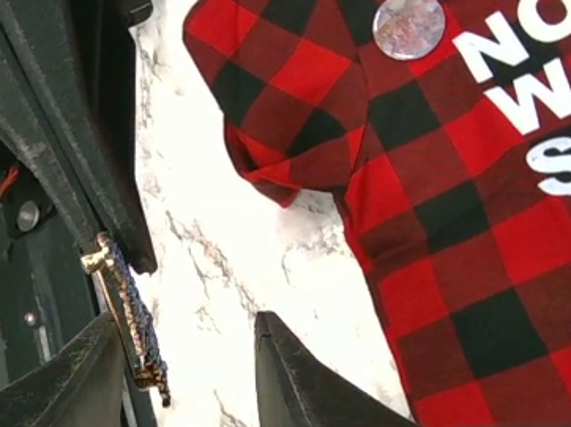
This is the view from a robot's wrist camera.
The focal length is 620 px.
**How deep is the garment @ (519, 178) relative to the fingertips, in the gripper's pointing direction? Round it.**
0.16 m.

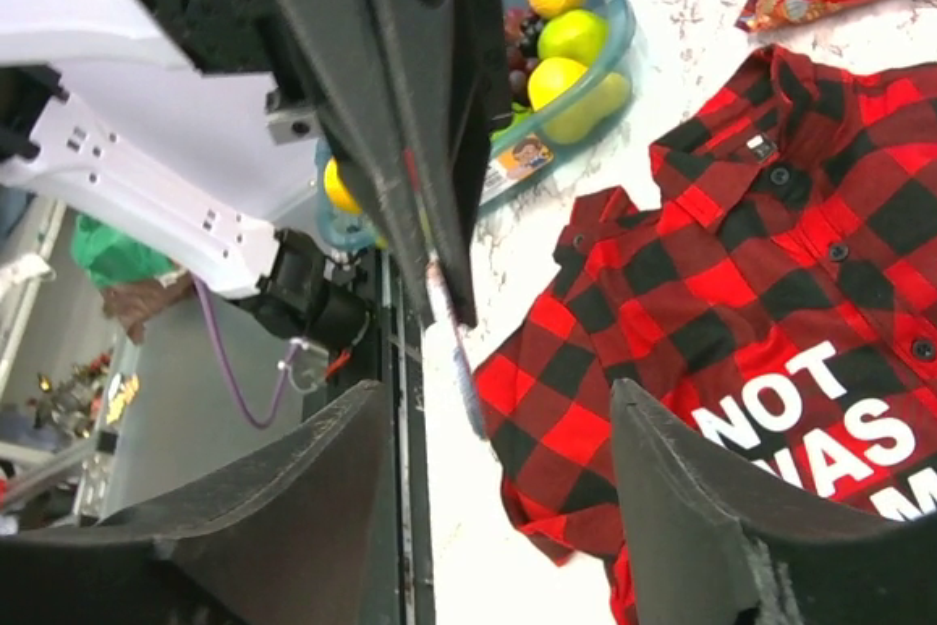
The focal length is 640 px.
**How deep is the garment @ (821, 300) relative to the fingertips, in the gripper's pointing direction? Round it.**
0.18 m.

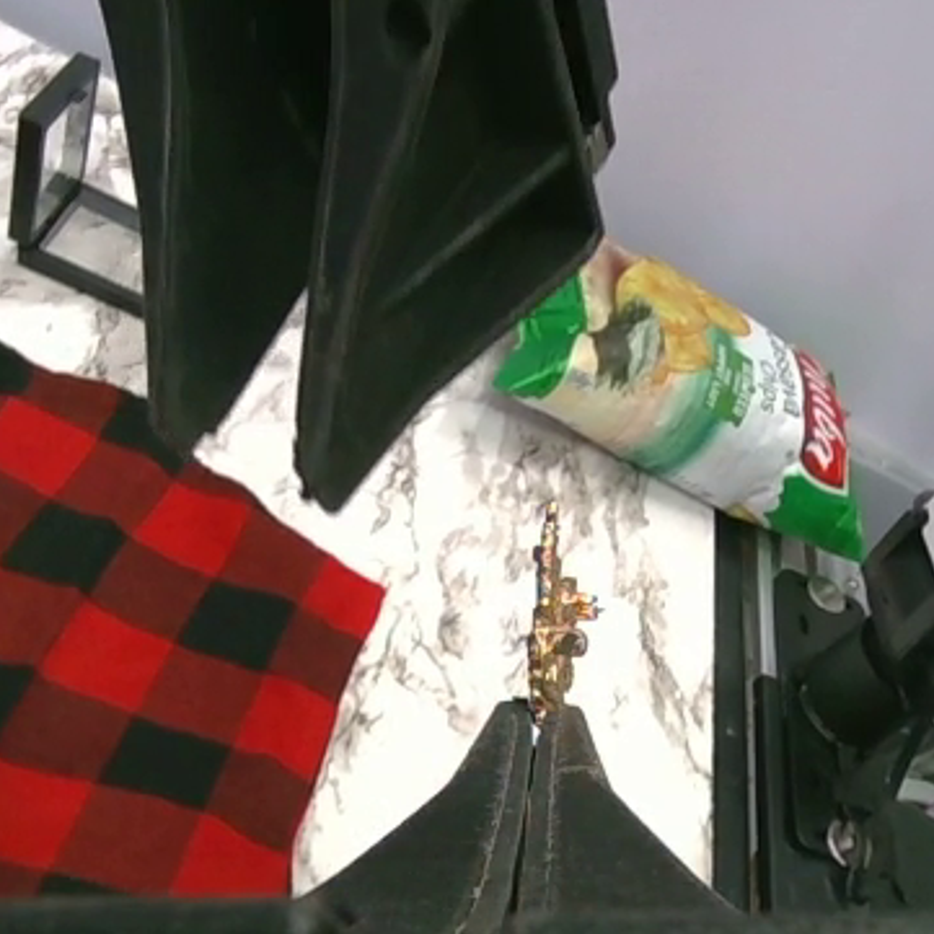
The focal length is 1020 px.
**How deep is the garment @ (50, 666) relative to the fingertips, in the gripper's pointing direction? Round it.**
0.15 m.

